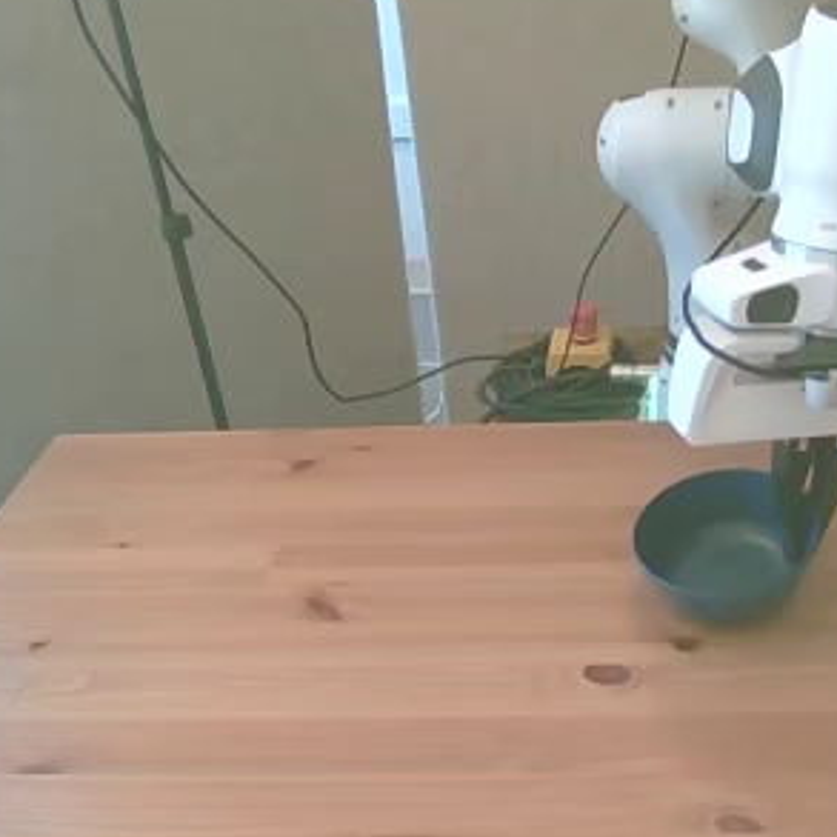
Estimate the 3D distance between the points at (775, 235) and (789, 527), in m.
0.20
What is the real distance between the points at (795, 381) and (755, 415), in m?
0.03
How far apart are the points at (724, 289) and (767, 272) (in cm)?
2.9
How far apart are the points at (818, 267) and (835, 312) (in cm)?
2.8
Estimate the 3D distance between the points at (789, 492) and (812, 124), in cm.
23.4
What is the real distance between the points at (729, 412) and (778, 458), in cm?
7.1
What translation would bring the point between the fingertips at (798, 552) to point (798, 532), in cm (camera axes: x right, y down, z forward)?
-0.5, -1.4, -2.1
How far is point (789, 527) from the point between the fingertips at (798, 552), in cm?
3.0
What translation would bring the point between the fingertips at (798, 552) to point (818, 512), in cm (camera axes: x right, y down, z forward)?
0.8, -2.8, -2.4
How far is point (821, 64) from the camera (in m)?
0.61
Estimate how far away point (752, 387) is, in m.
0.69
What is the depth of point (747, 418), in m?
0.69
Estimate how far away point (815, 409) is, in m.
0.70
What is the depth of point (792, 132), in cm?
63.5
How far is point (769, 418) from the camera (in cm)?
69.9
